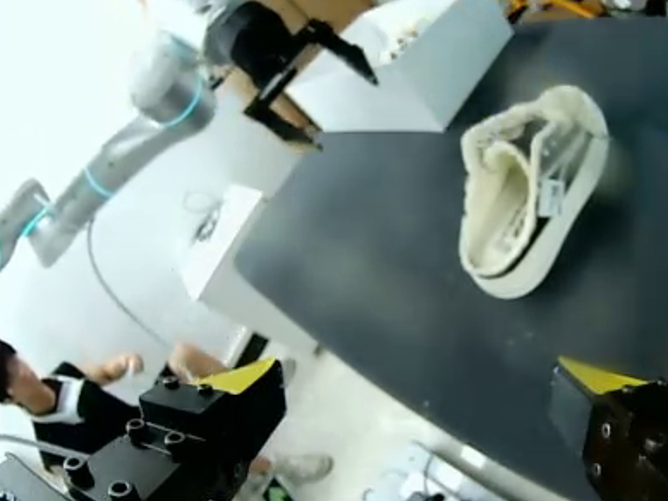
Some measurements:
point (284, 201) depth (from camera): 768 mm
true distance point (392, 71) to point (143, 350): 1667 mm
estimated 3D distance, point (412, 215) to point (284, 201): 373 mm
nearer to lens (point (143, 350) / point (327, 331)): point (327, 331)
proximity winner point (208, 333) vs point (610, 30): point (610, 30)
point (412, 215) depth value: 465 mm
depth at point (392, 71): 459 mm
